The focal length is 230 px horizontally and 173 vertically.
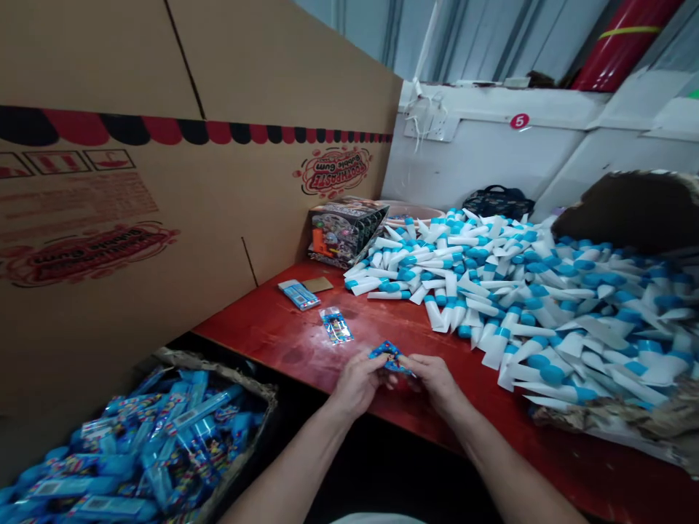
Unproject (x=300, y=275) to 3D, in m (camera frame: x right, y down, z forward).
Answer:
(-0.128, 0.046, 0.629)

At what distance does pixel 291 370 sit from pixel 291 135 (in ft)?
1.857

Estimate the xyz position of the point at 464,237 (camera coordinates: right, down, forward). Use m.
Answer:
(0.345, -0.100, 0.658)

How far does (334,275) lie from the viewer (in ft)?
2.125

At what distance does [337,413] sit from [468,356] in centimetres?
29.6

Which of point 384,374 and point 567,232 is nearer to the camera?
point 384,374

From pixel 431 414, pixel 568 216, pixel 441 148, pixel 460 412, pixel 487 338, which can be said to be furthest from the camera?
pixel 441 148

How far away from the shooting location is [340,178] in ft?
2.222

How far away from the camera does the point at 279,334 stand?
1.553 ft

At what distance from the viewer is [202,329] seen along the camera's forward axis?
48.0cm

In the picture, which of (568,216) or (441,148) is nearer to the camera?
(568,216)

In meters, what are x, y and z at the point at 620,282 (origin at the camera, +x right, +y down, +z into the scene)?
(0.549, 0.055, 0.409)

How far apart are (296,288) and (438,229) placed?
458 mm

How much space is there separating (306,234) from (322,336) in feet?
1.200

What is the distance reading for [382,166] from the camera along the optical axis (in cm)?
90.5

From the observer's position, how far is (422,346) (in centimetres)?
44.4

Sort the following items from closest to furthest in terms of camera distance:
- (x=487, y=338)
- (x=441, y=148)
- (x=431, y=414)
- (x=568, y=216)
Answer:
(x=431, y=414)
(x=487, y=338)
(x=568, y=216)
(x=441, y=148)

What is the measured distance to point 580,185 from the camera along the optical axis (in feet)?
2.120

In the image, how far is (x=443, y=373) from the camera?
0.313m

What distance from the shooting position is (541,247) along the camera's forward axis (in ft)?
1.843

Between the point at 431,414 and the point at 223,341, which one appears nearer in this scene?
the point at 431,414

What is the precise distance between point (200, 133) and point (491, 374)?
0.689m

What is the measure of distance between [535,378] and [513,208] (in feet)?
2.237
